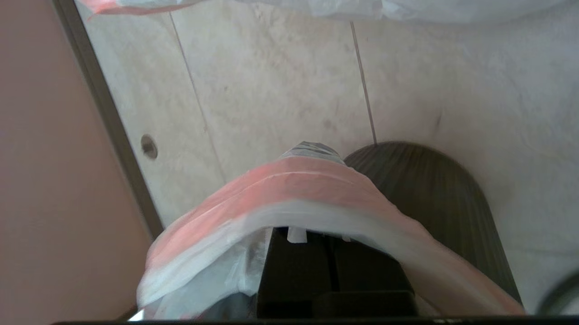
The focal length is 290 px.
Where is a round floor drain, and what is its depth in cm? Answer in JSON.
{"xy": [147, 143], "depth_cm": 67.1}
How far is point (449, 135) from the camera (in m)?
0.308
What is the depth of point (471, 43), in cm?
26.3
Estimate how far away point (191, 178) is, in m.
0.602
